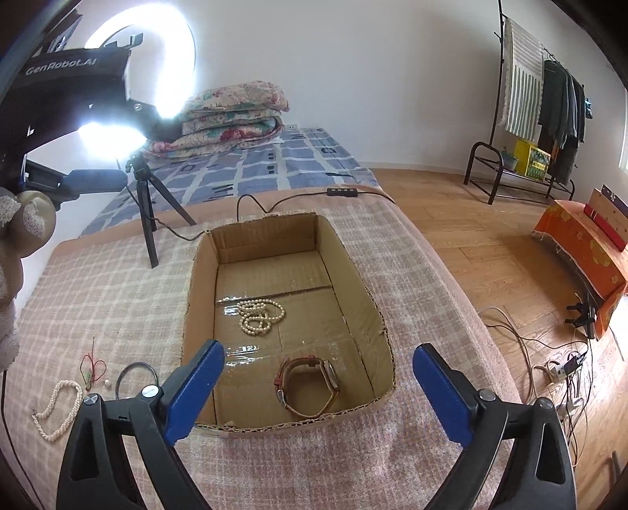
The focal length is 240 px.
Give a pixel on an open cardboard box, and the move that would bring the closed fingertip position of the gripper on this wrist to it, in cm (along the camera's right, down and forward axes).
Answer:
[363, 292], offset (4.5, -1.7, 10.4)

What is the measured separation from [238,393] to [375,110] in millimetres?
1711

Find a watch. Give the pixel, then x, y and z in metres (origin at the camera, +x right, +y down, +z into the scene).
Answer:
[308, 387], at (-0.007, 0.108, 0.212)

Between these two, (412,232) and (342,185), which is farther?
(342,185)

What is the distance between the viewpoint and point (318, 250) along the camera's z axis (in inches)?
14.25

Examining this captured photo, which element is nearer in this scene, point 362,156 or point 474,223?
point 474,223

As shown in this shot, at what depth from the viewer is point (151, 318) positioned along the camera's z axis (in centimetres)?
27.6

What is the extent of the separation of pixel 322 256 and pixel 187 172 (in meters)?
0.760

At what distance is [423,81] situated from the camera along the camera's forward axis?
3.796 feet

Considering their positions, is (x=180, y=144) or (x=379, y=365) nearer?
(x=379, y=365)

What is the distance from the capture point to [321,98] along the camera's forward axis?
123.9 cm

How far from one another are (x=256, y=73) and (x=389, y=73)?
85.7 cm

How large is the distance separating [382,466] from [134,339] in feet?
1.075

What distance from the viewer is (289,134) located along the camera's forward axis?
1191mm

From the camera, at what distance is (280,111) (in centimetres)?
90.6

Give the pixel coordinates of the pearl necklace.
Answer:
[261,316]

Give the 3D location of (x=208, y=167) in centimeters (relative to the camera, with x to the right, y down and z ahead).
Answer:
(-40.9, -39.9, 78.9)

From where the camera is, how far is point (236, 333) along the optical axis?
26.0cm

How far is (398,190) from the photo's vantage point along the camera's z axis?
52.53 inches

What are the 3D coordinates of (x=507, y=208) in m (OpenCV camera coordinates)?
(1.357, -0.456, 1.276)

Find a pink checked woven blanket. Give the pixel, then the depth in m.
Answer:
(110, 298), 0.299 m
